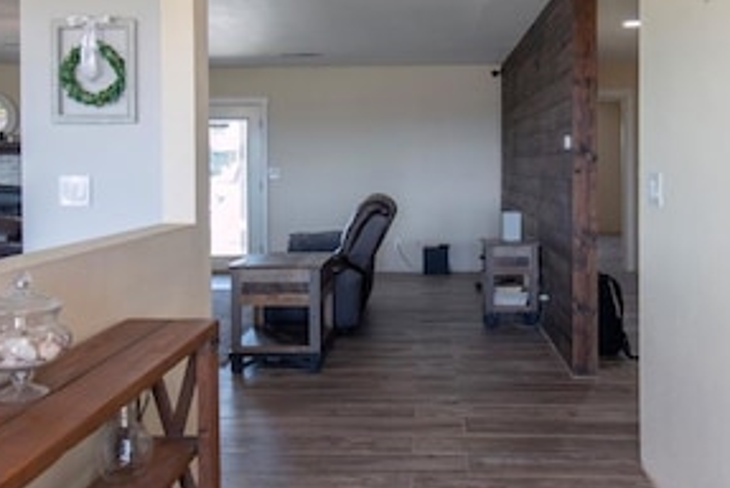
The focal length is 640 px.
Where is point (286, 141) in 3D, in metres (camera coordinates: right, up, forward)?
(-0.89, 1.25, 7.46)

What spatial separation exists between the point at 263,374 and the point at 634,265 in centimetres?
470

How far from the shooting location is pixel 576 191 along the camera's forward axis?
12.2 ft

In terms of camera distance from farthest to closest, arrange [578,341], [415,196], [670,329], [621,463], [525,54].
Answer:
[415,196]
[525,54]
[578,341]
[621,463]
[670,329]

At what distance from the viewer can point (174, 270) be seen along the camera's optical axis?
2.38 meters

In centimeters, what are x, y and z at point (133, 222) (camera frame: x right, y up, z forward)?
(-91, 11, 262)

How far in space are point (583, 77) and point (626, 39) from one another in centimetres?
242

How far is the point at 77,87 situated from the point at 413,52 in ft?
13.9

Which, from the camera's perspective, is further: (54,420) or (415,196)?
(415,196)

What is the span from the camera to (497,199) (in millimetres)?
7222

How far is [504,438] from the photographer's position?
297cm

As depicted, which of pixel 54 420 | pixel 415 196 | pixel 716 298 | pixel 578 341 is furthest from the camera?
pixel 415 196

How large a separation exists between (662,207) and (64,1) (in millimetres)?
2461

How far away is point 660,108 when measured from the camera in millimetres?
2244

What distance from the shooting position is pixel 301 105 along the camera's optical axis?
7.38m

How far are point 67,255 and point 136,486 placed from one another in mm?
624

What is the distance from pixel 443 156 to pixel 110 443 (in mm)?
5859

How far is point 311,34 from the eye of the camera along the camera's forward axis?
533 cm

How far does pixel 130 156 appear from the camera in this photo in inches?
102

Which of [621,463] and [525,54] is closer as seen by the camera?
[621,463]

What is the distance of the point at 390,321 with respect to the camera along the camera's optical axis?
5.14m

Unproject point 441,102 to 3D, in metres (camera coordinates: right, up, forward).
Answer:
(0.91, 1.67, 7.21)

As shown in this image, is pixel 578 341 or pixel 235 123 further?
pixel 235 123
